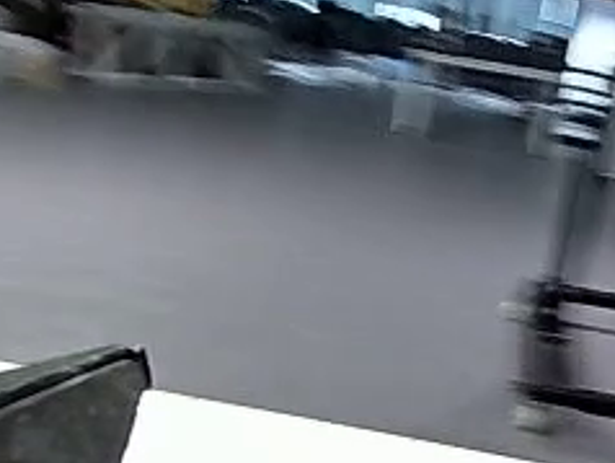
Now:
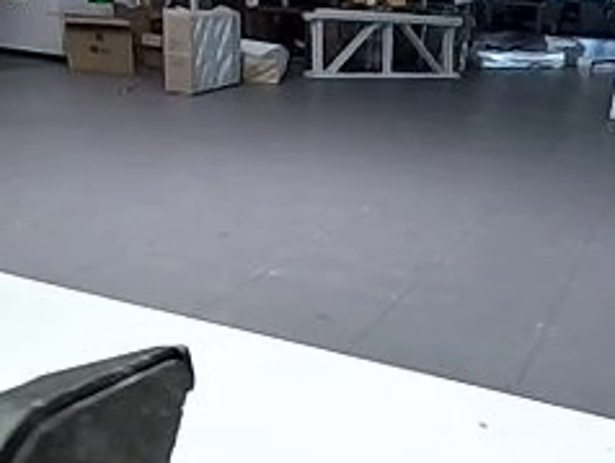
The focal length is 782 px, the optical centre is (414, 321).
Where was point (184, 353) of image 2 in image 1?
on the gripper
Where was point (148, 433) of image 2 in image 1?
on the gripper
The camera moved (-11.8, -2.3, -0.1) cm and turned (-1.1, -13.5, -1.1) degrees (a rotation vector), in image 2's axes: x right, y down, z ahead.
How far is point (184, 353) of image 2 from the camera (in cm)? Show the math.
Match in image 1: it moves with the camera, so can't triangulate
Estimated depth: about 10.0 cm
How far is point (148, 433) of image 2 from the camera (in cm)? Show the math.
Match in image 1: it moves with the camera, so can't triangulate
Estimated depth: about 8.9 cm
